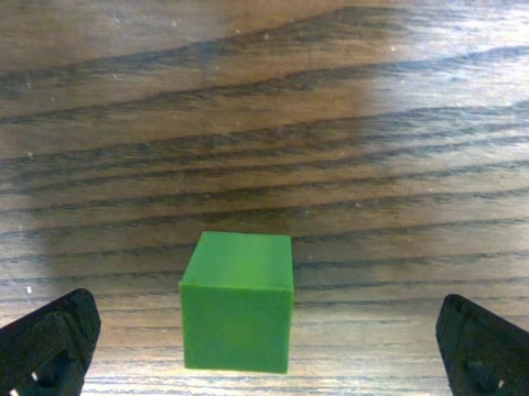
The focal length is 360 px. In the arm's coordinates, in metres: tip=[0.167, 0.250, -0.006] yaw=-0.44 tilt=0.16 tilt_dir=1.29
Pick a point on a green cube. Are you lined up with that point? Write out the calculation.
Green cube: pixel (237, 315)
Where the gripper would land: (267, 312)
Error right in the image ~ -0.006 m
Error up in the image ~ 0.010 m
Image right, in the arm's axes = (cos(yaw), sin(yaw)) = (cos(-0.44), sin(-0.44)) = (0.905, -0.426)
Image up, in the arm's axes = (-sin(yaw), cos(yaw)) = (0.426, 0.905)
Move = error right * image right + error up * image up = -0.006 * (0.905, -0.426) + 0.010 * (0.426, 0.905) = (-0.001, 0.012) m
Goal = tip + move = (0.167, 0.250) + (-0.001, 0.012) = (0.166, 0.262) m
Distance to move = sqrt((-0.001)**2 + 0.012**2) = 0.012 m
Lined up (within 0.02 m)? 0.012 < 0.02, so yes
